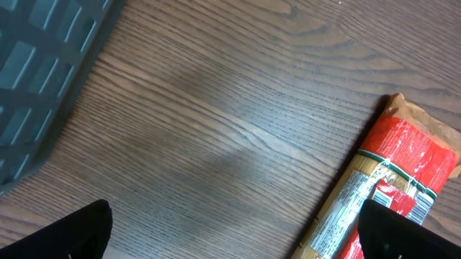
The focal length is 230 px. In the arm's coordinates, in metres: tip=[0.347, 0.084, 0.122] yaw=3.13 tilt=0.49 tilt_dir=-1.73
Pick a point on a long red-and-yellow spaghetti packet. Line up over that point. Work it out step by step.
Long red-and-yellow spaghetti packet: pixel (390, 194)
Going straight down, the gripper lands at: (220, 168)
Offset right in the image: about 0.143 m
Offset up in the image: about -0.018 m
Image right, in the arm's axes = (cos(yaw), sin(yaw)) = (cos(3.13), sin(3.13)) = (-1.000, 0.012)
Image up, in the arm's axes = (-sin(yaw), cos(yaw)) = (-0.012, -1.000)
Move = offset right * image right + offset up * image up = 0.143 * (-1.000, 0.012) + (-0.018) * (-0.012, -1.000) = (-0.143, 0.020) m
Target = tip + move = (0.347, 0.084) + (-0.143, 0.020) = (0.204, 0.104) m
Length of the move = sqrt((-0.143)^2 + 0.020^2) = 0.144 m
Already lined up (within 0.02 m)? 0.144 >= 0.02, so no
